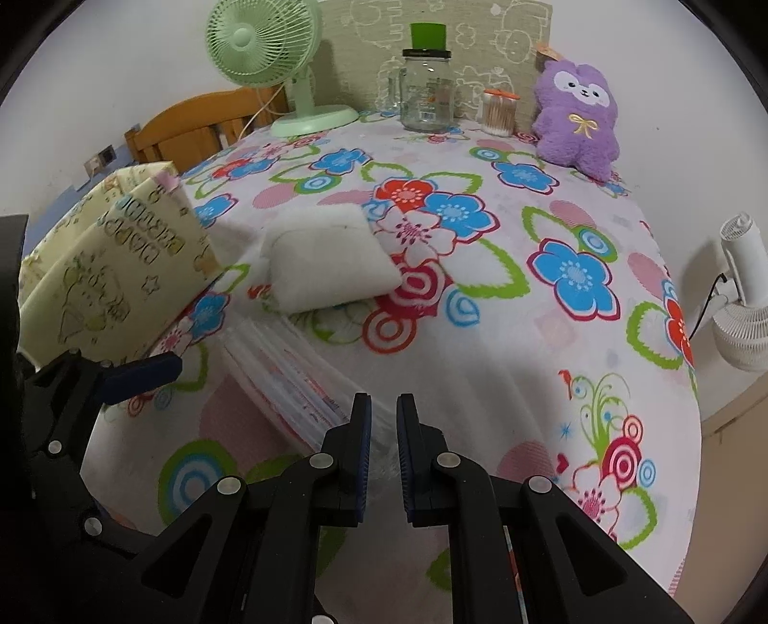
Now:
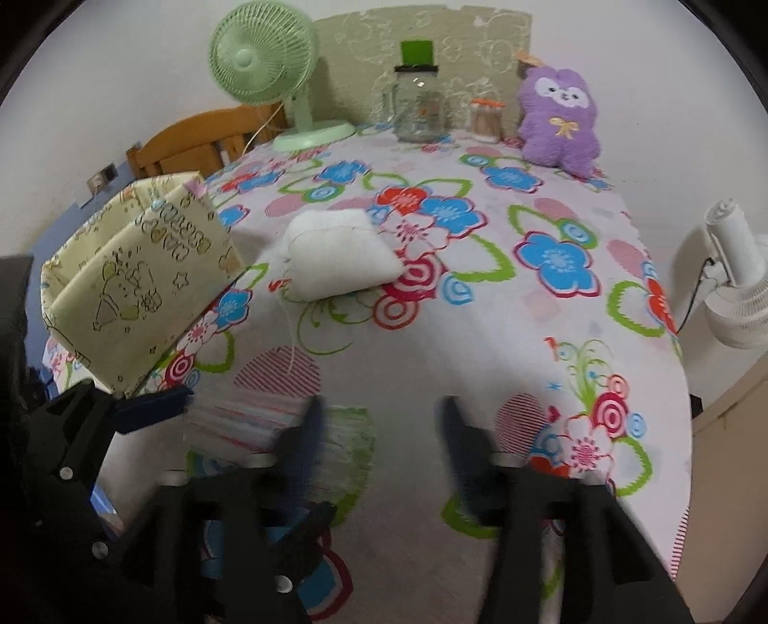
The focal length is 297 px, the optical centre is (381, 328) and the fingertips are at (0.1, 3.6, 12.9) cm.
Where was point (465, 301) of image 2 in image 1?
[472, 322]
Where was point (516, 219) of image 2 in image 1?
[531, 223]
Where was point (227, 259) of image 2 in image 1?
[203, 259]
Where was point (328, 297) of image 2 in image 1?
[311, 310]
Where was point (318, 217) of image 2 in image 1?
[306, 213]
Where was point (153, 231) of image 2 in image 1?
[118, 232]
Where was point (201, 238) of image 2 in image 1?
[173, 237]
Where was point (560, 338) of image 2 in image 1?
[576, 371]
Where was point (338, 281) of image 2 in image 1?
[321, 291]
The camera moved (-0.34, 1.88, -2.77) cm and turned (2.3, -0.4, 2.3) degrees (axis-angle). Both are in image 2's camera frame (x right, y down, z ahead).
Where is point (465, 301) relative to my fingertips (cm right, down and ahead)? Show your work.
In image 1: (472, 322)
Lens distortion: small
With the camera's turn undone = (472, 322) rotated by (-2.3, 0.4, -2.3) degrees = (474, 330)
Shift in y = 330 − 301 = 29 px
Pixels from centre = 330 − 328 = 2 px
Depth = (focal length × move down − pixels from centre × move ahead) ÷ shift = (297 × 1.88 − 2 × (-2.77)) ÷ 29 = (558.36 − (-5.54)) ÷ 29 = 563.9 ÷ 29 = 19.4 cm
Right of the camera ≈ 5.7 cm
Down from the camera ≈ -1.8 cm
From the fingertips = (right, down, depth) − fingertips = (5.7, -1.8, 19.4) − (0.1, 3.6, 12.9) = (5.6, -5.4, 6.5) cm
Would closing now pinch that exact spot? no
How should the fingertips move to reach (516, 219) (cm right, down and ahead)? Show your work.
In image 1: (531, 223)
Lens distortion: too large to triangulate
Depth by eye ≈ 25.1 cm
Right of the camera ≈ 13.1 cm
Down from the camera ≈ -10.6 cm
From the fingertips = (right, down, depth) − fingertips = (13.1, -10.6, 25.1) − (0.1, 3.6, 12.9) = (13.0, -14.2, 12.2) cm
Would closing now pinch that exact spot? no
